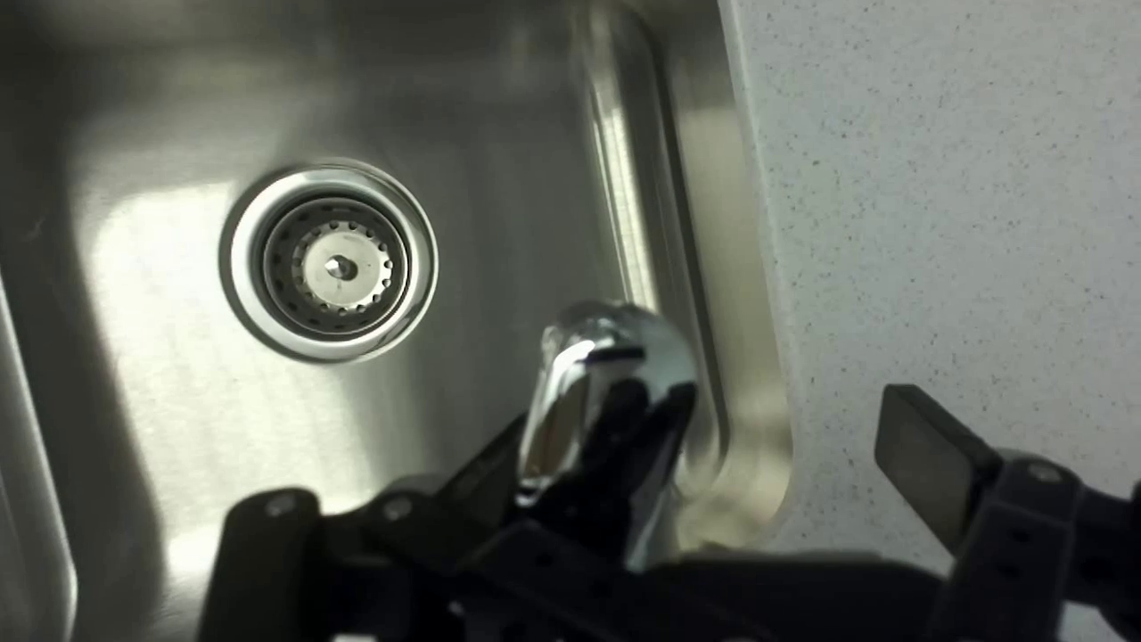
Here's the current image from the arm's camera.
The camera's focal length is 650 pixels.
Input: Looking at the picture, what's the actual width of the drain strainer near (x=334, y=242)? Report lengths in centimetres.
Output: About 11.8 cm across.
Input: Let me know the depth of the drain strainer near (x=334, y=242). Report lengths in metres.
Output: Close to 0.399 m.
